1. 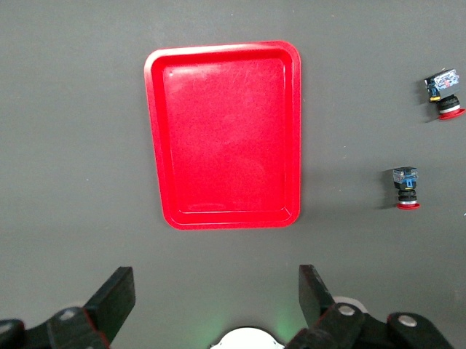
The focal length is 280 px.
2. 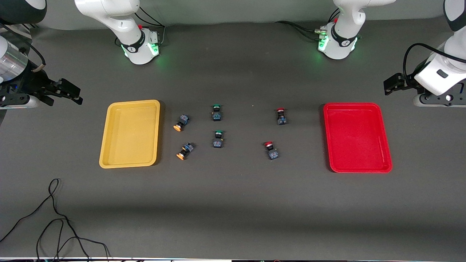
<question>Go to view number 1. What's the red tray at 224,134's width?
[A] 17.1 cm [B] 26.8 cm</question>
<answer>B</answer>
